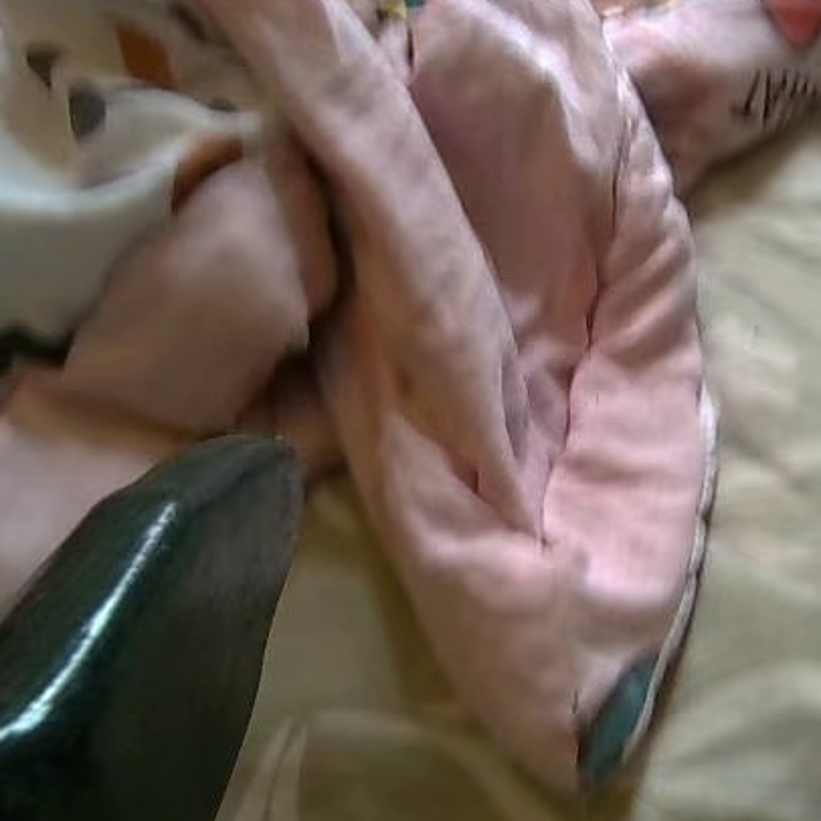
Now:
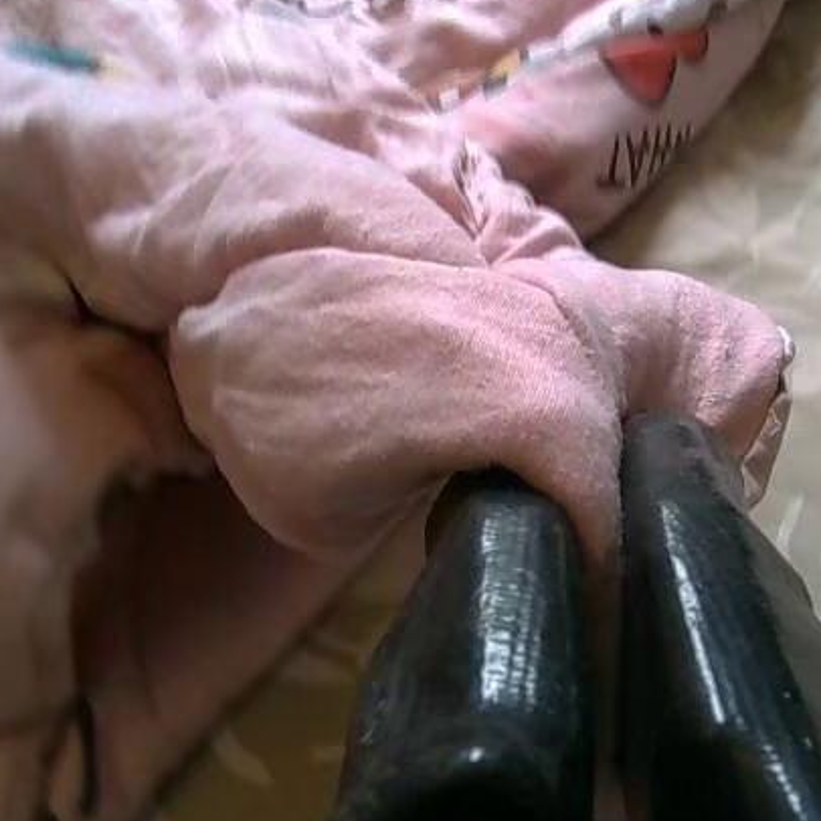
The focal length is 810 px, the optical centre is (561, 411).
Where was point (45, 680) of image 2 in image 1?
[202, 389]
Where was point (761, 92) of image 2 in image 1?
out of view
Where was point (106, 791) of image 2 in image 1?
hidden
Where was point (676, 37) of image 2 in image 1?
out of view
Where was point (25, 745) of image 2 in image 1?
[175, 439]
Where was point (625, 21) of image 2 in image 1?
out of view
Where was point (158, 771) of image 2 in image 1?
hidden
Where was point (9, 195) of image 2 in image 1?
out of view
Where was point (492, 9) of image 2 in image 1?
out of view
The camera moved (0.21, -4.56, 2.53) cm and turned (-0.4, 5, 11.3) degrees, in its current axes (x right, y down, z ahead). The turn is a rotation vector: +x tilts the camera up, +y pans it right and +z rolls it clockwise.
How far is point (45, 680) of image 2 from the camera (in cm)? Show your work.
Same point in image 1: (202, 389)
Lens distortion: small
Without the rotation = (202, 389) rotated by (0.4, -5, -11.3) degrees = (117, 463)
Disparity in y = 463 − 680 = -217 px
Pixels from centre = 463 − 411 = 52 px
Depth = (focal length × move down − pixels from centre × move ahead) ÷ disparity = (810 × (-4.56) − 52 × 2.53) ÷ (-217) = (-3693.6 − 131.56) ÷ (-217) = -3825.16 ÷ (-217) = 17.6 cm
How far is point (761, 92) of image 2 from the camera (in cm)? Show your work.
Same point in image 1: out of view, so can't triangulate
Estimated depth ≈ 35.4 cm
